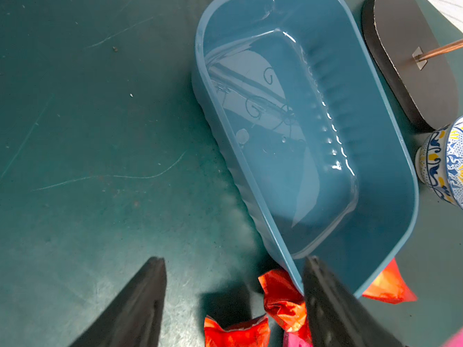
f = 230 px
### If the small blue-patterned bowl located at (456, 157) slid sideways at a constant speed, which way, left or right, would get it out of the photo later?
left

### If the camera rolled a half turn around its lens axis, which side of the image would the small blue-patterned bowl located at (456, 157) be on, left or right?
left

